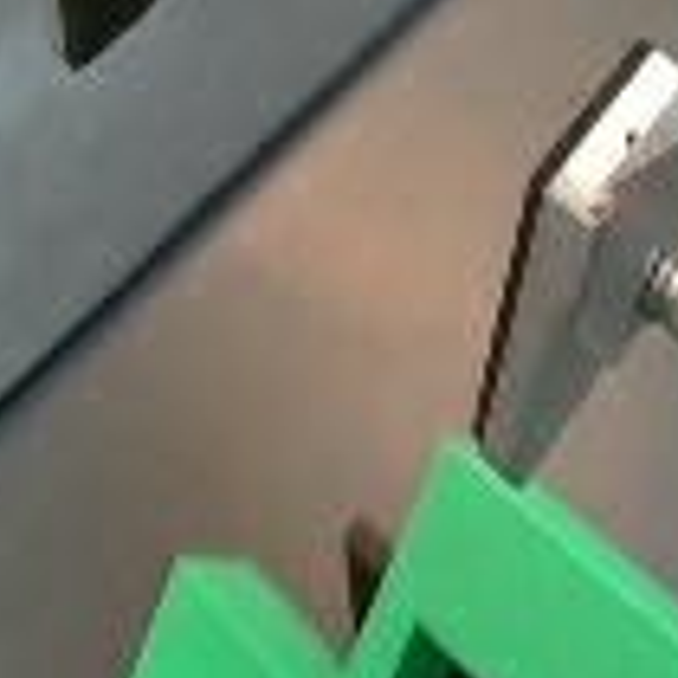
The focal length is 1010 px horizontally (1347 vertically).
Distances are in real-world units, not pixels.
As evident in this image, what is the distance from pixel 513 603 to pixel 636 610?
2.4cm

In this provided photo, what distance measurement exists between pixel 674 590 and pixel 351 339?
0.405 ft

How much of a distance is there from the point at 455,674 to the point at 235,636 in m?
0.055

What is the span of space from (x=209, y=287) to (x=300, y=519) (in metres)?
0.089

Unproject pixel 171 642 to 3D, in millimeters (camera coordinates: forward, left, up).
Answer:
(245, 42, -56)

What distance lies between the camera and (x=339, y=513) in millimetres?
322

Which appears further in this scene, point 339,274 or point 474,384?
point 339,274

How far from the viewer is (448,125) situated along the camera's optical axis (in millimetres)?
414

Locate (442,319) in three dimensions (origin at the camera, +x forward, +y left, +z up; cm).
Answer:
(36.0, -3.6, 0.5)

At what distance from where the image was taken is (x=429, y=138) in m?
0.411

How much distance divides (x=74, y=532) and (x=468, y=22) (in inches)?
9.47

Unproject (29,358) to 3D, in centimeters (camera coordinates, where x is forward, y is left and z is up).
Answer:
(35.8, 11.3, -0.5)

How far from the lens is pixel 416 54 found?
0.440m

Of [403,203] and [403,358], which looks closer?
[403,358]

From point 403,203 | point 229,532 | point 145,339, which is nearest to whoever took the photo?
point 229,532

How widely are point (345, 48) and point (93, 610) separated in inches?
8.36

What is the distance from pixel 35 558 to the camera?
1.058ft

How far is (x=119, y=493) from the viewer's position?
1.093 feet

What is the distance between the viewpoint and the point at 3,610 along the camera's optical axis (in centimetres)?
31.3

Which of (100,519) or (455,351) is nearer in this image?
(100,519)

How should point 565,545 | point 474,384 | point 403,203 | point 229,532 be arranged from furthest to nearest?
point 403,203
point 474,384
point 229,532
point 565,545

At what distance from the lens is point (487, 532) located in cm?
20.7

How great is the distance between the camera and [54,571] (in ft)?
1.048
